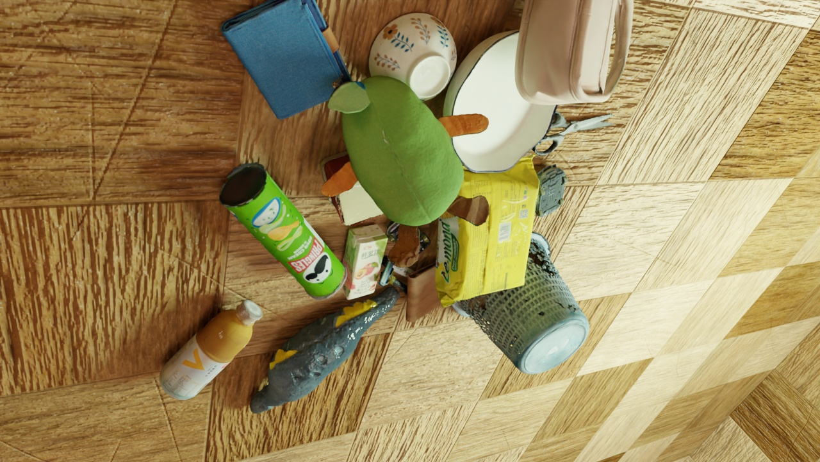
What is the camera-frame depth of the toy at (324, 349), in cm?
101.5
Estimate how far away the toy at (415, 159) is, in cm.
72.8
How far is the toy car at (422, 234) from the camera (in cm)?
94.2
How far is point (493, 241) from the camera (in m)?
0.90
